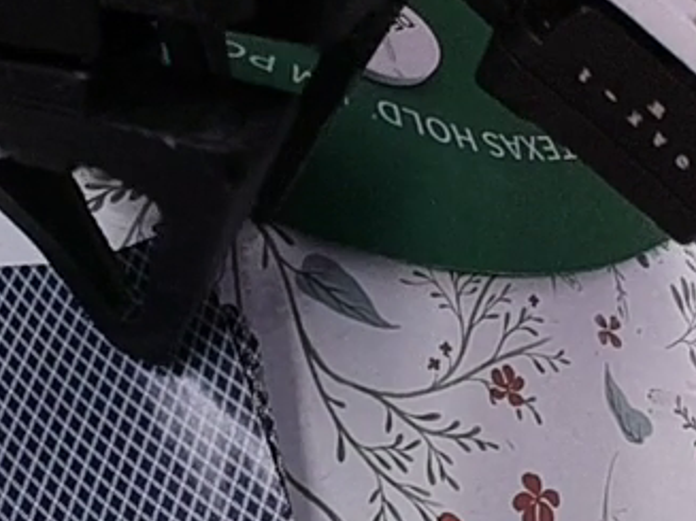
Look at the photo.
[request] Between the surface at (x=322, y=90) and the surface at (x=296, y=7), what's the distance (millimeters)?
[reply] 62
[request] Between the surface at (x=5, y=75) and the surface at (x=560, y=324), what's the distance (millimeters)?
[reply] 185
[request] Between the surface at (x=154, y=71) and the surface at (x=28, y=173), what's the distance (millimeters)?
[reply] 37
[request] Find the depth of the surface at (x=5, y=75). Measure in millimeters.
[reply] 92
